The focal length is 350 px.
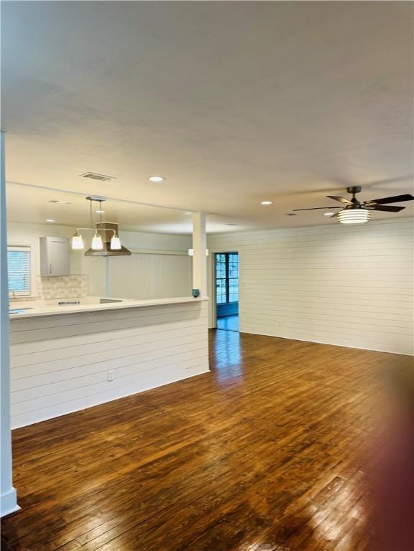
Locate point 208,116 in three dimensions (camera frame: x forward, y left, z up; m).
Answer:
(2.18, -0.01, 0.98)

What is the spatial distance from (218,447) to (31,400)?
2.03 meters

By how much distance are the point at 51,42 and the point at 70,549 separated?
8.48ft

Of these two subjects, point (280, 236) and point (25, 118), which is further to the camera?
point (280, 236)

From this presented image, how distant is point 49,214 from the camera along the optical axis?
592 cm

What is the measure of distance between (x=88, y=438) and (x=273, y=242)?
6323 millimetres

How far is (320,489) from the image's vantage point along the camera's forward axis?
256 cm

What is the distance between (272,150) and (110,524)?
2.86m

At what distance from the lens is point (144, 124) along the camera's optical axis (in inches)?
90.0

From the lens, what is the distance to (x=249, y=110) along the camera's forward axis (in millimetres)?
2111

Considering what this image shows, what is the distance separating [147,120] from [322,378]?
4429mm

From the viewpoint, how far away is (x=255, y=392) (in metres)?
4.67

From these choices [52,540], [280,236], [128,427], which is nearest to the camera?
[52,540]

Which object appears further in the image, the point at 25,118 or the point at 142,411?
the point at 142,411

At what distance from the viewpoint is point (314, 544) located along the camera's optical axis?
2.03 m

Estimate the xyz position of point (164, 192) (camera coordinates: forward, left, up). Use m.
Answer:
(4.26, 0.51, 1.00)

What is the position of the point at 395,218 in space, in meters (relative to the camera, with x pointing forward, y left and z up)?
(6.68, -3.55, 1.08)

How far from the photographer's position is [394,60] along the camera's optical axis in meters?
1.61

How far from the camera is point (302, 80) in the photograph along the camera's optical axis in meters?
1.78

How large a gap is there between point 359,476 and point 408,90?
8.77ft

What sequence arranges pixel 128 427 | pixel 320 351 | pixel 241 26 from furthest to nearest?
pixel 320 351 > pixel 128 427 > pixel 241 26

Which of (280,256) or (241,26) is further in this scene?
(280,256)

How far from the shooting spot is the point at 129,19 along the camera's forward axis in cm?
132
